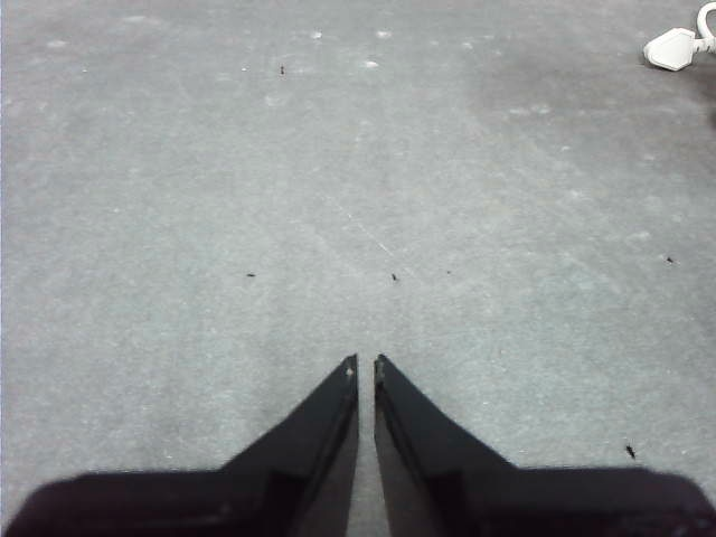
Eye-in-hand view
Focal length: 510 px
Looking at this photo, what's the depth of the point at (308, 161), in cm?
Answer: 32.2 centimeters
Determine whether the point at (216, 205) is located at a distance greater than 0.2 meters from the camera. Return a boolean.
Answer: true
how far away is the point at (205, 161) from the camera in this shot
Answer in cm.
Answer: 32.0 centimeters
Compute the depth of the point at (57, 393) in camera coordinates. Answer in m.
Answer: 0.203 meters
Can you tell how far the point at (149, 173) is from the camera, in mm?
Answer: 309 millimeters
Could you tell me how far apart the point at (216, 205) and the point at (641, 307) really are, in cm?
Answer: 22.6 centimeters
